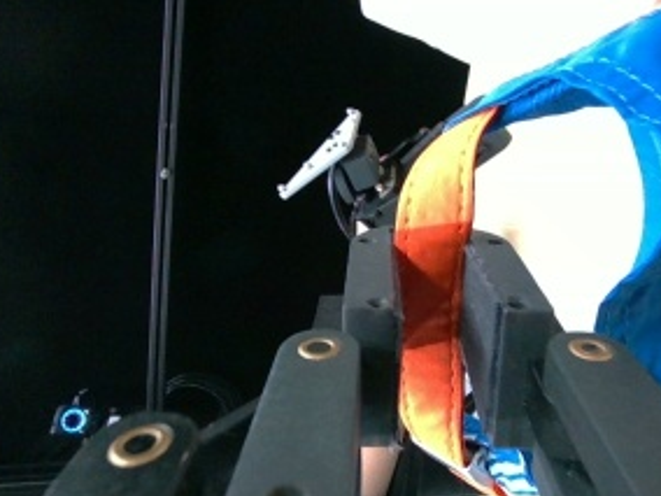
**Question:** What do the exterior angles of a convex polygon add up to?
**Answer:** The exterior angles of any convex polygon, one at each vertex, add up to 360 degrees.

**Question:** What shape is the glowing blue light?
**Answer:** A ring

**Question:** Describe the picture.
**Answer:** A dark robot gripper holds an orange strap attached to blue fabric, with a white surface on the right and a black background on the left.

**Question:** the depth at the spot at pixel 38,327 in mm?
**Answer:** 1258 mm

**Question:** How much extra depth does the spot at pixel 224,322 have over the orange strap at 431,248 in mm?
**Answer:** 1204 mm

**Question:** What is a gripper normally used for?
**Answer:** Grasping and holding objects

